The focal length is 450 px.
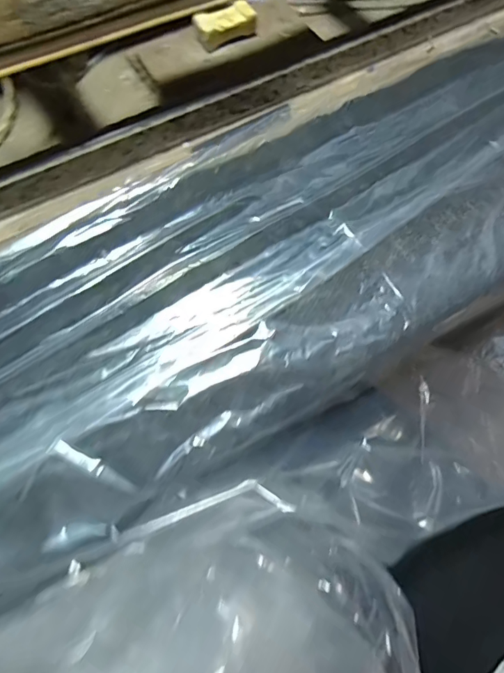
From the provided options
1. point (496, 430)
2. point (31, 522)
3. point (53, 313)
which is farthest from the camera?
point (496, 430)

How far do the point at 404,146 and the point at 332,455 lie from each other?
26.0 cm

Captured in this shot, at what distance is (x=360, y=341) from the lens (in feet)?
0.95

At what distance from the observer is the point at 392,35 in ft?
1.23

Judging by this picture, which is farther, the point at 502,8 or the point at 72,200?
the point at 502,8

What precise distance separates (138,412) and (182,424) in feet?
0.09

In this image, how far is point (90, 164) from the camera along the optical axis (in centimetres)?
33.1

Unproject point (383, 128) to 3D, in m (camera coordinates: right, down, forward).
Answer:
(0.107, -0.169, 0.356)

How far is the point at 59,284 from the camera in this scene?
0.960 ft

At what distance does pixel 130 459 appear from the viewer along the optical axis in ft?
0.88

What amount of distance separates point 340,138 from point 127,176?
0.553 ft

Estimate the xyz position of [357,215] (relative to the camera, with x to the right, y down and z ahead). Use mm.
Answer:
(78, -89, 327)

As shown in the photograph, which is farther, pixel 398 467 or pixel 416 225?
pixel 398 467

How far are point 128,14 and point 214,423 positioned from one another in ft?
0.82

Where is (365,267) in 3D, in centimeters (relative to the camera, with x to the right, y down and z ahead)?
(8.0, -4.8, 31.2)

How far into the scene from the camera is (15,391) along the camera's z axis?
279 mm

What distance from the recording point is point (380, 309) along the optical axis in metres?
0.30

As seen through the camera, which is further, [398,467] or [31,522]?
[398,467]

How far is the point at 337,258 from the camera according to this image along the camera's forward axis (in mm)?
313

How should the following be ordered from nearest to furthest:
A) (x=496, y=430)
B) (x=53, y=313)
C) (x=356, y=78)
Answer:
(x=53, y=313), (x=356, y=78), (x=496, y=430)

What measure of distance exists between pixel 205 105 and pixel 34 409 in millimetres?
247

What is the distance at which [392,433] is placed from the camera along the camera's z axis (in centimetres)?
39.2

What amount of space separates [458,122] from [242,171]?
0.604 ft
